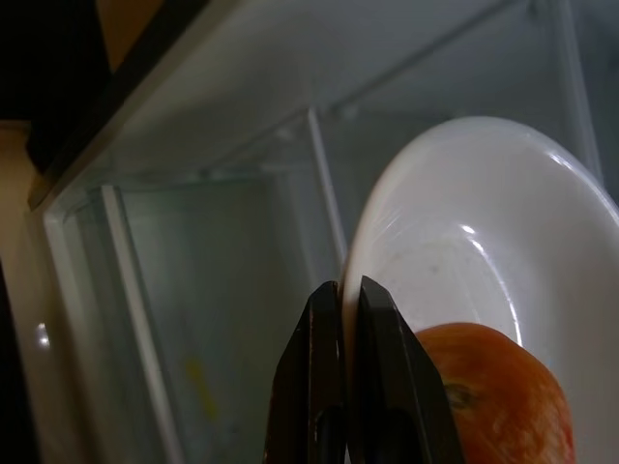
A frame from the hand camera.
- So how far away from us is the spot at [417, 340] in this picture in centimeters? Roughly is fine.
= 8
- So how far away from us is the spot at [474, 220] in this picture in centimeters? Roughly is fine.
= 16
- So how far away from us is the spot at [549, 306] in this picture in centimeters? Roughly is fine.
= 17
